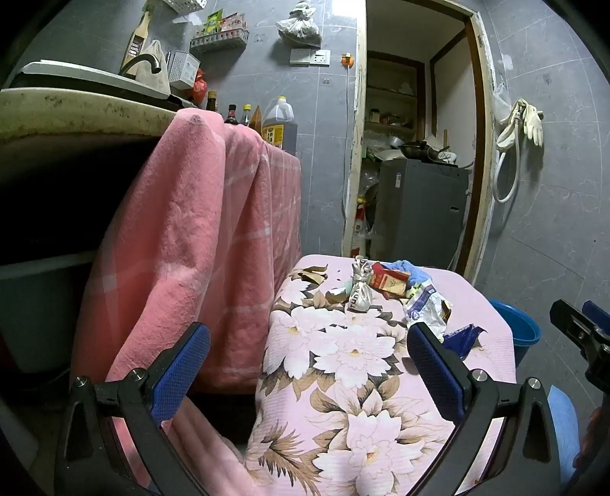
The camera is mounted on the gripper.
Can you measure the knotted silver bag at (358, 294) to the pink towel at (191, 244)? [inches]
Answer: Roughly 11.5 inches.
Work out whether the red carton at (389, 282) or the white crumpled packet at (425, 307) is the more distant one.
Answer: The red carton, I'd say.
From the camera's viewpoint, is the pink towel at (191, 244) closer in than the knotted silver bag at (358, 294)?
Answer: yep
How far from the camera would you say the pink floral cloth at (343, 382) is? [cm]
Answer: About 23.3 centimeters from the camera.
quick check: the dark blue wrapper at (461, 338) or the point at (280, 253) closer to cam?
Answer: The dark blue wrapper at (461, 338) is closer.
